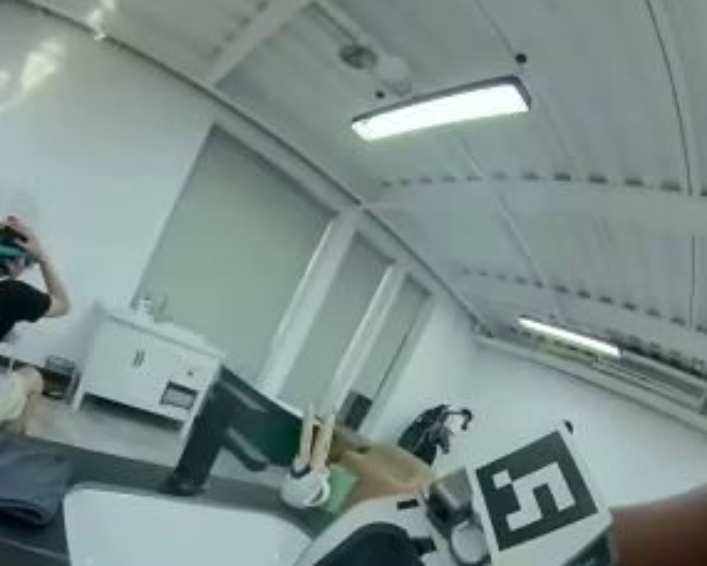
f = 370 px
the surface at (x=187, y=487)/the surface at (x=102, y=256) farther from lens = The surface at (x=102, y=256)
lens-to-surface at (x=465, y=112) distance = 2.1 meters
the surface at (x=346, y=261) range from camera = 4.2 meters
camera depth of the surface at (x=122, y=525) = 0.3 meters
the surface at (x=296, y=346) vs the surface at (x=504, y=527) farther = The surface at (x=296, y=346)
distance the surface at (x=296, y=346) to the surface at (x=465, y=112) = 2.5 meters
